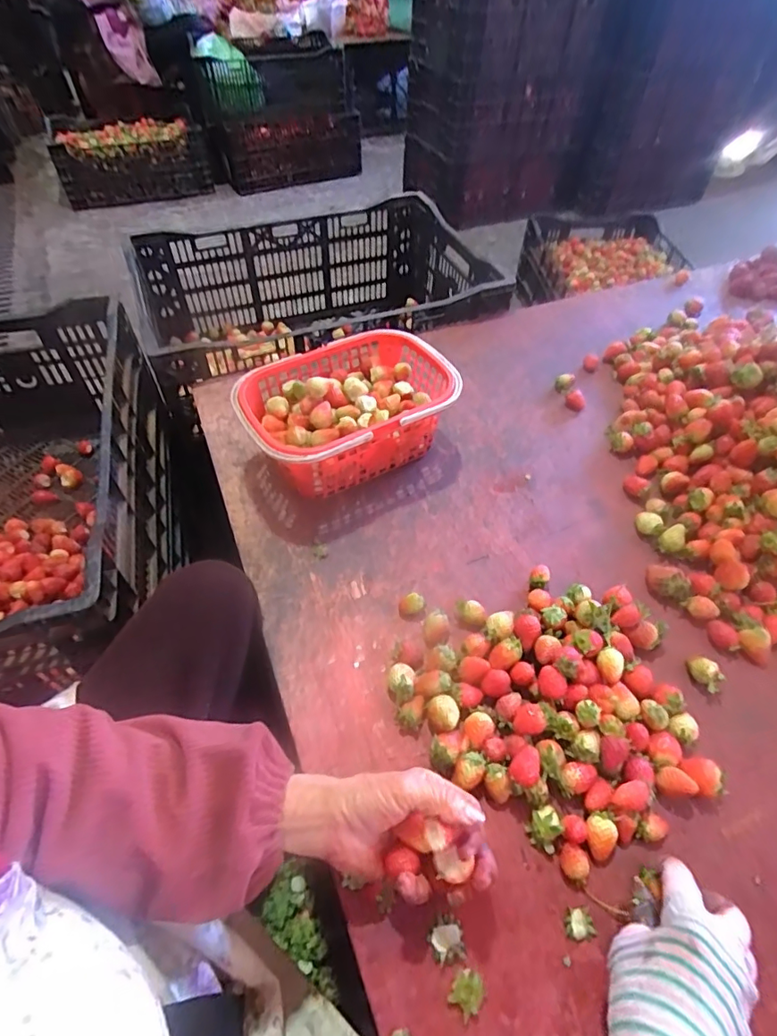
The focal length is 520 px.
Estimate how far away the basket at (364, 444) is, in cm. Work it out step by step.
Edge pixels: (257, 446), (458, 370)
True span ≈ 26.0 cm
Span in pixels = sqrt((458 - 257)^2 + (446 - 370)^2) = 215 px
Distance from the camera = focal length * true span / span in pixels = 520 * 26.0 / 215 = 62.9 cm
